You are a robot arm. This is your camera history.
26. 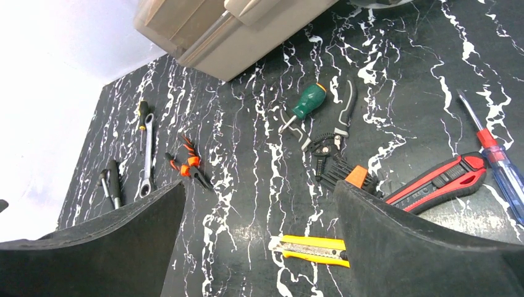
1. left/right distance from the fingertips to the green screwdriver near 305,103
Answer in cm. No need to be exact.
right 8 centimetres
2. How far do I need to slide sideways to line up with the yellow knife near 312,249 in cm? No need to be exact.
right 7 centimetres
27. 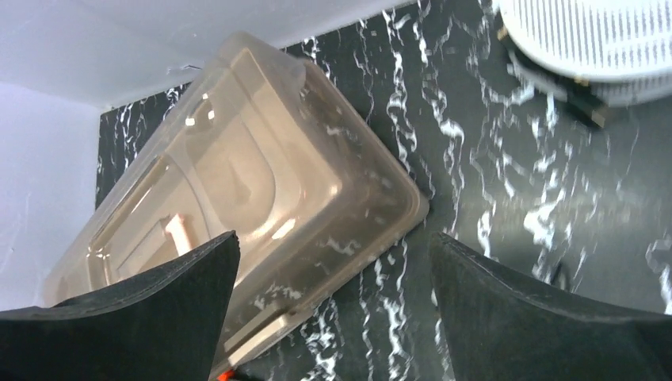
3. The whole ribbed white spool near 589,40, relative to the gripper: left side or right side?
right
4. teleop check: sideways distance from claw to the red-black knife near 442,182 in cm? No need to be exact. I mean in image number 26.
right 21 centimetres
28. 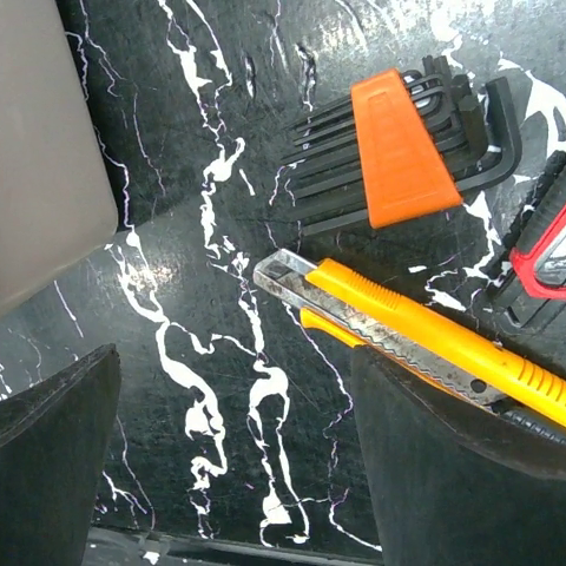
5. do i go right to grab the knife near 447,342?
yes
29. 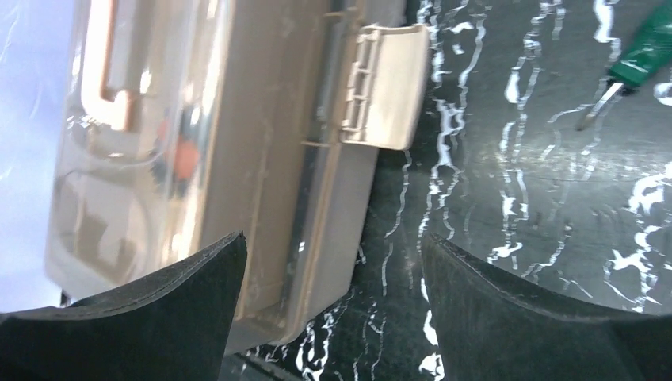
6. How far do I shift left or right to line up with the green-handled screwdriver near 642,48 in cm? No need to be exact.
right 22 centimetres
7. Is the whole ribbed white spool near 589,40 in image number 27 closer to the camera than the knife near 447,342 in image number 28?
no
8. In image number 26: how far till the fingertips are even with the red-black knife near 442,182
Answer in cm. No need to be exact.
about 8 centimetres
